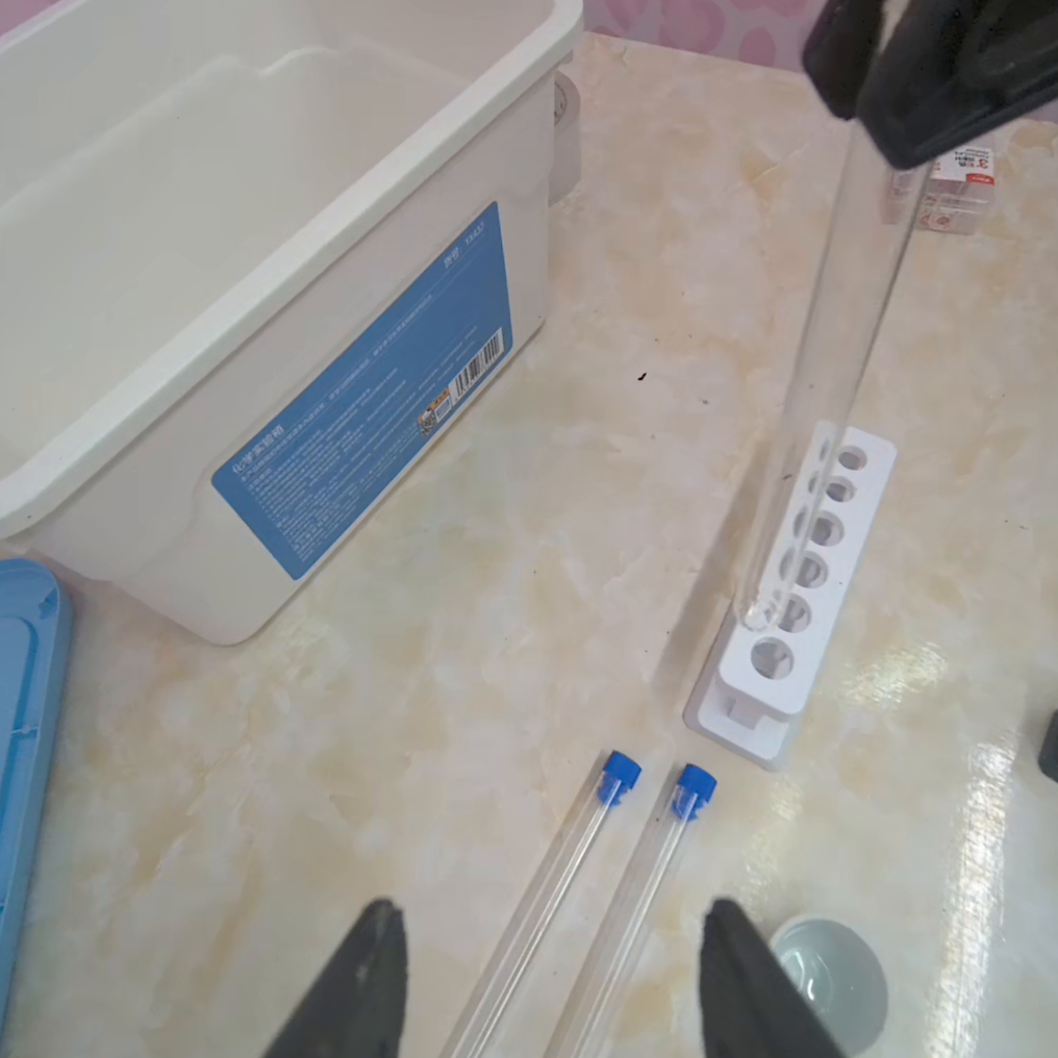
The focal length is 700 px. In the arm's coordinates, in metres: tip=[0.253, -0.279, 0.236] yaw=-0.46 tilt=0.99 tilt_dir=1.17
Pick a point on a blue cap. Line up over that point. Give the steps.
Blue cap: at (693, 785)
Going straight down, the gripper lands at: (586, 963)
Error right in the image ≈ 0.050 m
Error up in the image ≈ 0.063 m
Image right, in the arm's axes = (cos(yaw), sin(yaw)) = (cos(-0.46), sin(-0.46)) = (0.896, -0.444)
Image up, in the arm's axes = (-sin(yaw), cos(yaw)) = (0.444, 0.896)
Move = error right × image right + error up × image up = 0.050 × (0.896, -0.444) + 0.063 × (0.444, 0.896) = (0.073, 0.034) m
Target = tip + move = (0.253, -0.279) + (0.073, 0.034) = (0.326, -0.245) m
Length of the move = √(0.073² + 0.034²) = 0.081 m
Already lined up (within 0.02 m)? 0.081 ≥ 0.02, so no
